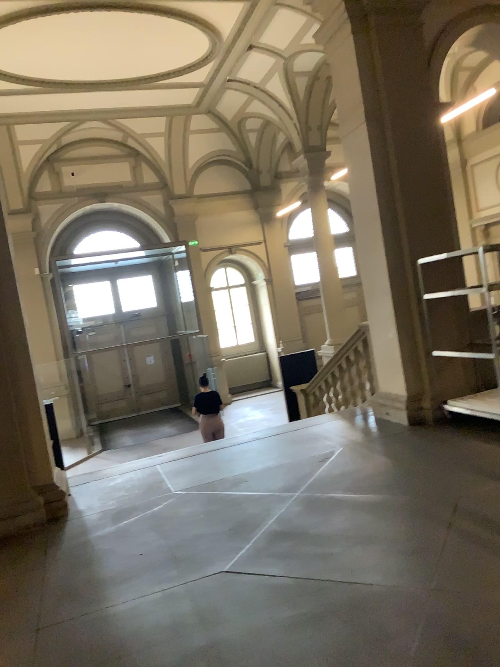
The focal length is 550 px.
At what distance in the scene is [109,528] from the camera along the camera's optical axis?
408 cm

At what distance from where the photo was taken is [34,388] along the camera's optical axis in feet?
15.5

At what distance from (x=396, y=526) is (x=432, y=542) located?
297mm

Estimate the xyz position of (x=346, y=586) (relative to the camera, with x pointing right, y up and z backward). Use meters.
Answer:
(0.48, -1.28, -2.79)

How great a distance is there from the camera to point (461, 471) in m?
4.06

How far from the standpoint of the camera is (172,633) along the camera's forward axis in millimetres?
2631

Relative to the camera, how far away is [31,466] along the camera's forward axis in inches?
177

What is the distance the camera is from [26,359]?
4.64 m

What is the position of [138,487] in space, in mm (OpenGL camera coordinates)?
(-1012, -1395, -4973)

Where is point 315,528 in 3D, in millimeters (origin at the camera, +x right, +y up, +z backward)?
(407, -1253, -3523)

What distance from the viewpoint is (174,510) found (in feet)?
13.9

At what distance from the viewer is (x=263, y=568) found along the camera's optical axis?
3.11 meters

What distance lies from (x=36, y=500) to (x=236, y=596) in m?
2.28

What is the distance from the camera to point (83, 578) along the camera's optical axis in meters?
3.35
